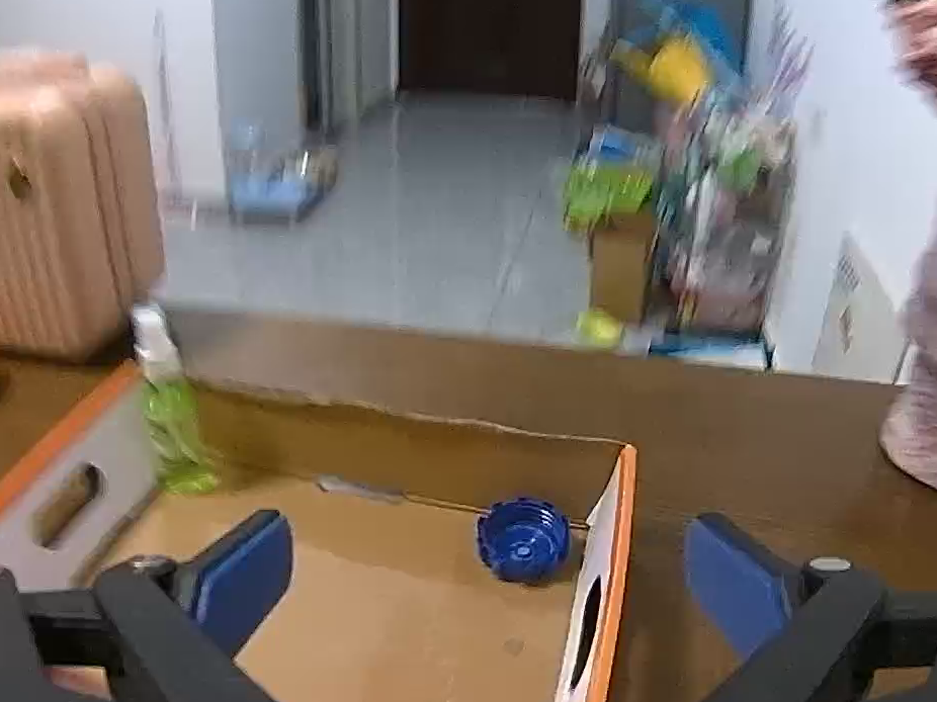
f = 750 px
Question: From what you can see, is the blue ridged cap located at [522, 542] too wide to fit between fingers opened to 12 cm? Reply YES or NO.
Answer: NO

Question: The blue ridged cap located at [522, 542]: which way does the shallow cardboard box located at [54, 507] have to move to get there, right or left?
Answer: right

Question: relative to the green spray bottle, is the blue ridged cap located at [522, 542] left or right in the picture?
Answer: right

